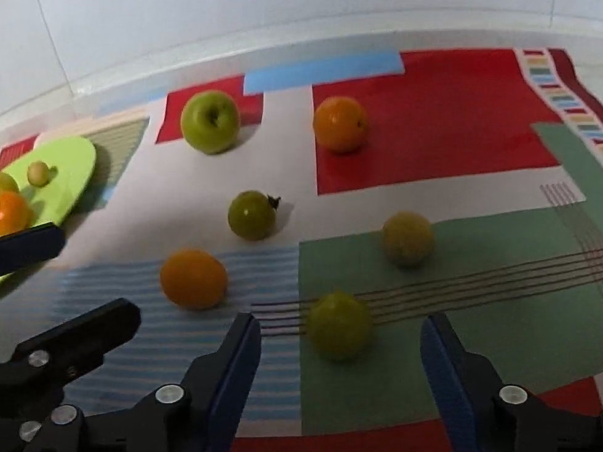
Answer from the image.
If you scatter-plot the objects' pixel coordinates on matplotlib's default y-up axes without inverting them, which of the green apple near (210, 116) or the glossy olive-green tomato-looking fruit near (251, 210) is plotted higher?
the glossy olive-green tomato-looking fruit
Sweeping your eyes across from the right edge, would the green apple be seen before or after the midpoint?
after
If this photo were rotated a quarter turn clockwise, which part would the green apple end up in, top or bottom?
top
For a person standing where the camera is and facing the same way, which hand, left or right, is nearer to the lime-green plate near (70, 158)?
left
If you read the image row by row starting at the top edge, which of the glossy olive-green tomato-looking fruit near (251, 210) or the green apple comes up first?
the green apple
